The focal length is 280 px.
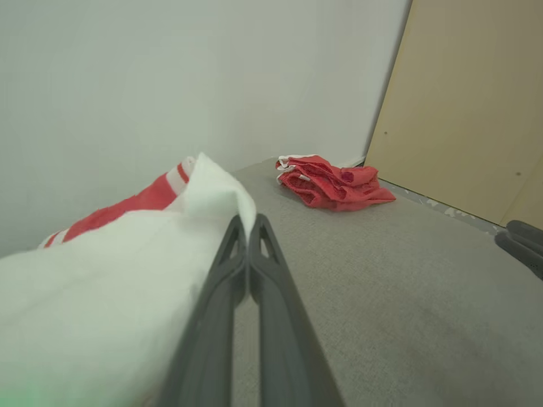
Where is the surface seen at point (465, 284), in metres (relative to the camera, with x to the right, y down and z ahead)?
(0.234, 0.098, 0.342)

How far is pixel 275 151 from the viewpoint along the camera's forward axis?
2.691 feet

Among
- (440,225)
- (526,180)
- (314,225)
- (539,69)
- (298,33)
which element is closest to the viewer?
(314,225)

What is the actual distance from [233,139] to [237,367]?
555 millimetres

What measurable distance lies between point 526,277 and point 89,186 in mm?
667

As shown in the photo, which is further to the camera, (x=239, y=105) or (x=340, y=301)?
(x=239, y=105)

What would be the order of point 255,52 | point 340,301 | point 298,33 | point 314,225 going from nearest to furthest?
point 340,301
point 314,225
point 255,52
point 298,33

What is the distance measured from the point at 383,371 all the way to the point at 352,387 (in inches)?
1.36

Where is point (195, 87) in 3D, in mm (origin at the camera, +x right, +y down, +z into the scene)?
(-151, -232, 538)

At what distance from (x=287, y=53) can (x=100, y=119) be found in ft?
1.606

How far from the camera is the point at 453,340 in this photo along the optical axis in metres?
0.271

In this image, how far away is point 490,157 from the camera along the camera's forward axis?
107.6 cm

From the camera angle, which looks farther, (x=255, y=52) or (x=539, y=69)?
(x=539, y=69)

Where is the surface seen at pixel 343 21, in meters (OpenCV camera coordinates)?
(0.211, -0.536, 0.834)

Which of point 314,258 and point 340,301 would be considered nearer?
point 340,301

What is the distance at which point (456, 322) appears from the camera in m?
0.289

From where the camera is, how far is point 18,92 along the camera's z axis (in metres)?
0.329

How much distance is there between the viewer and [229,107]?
626 mm

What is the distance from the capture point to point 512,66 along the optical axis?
946mm

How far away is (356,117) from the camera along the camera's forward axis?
1150 millimetres

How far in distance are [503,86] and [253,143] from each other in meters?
0.899

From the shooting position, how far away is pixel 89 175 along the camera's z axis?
43.9 cm

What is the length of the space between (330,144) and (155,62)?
735 millimetres
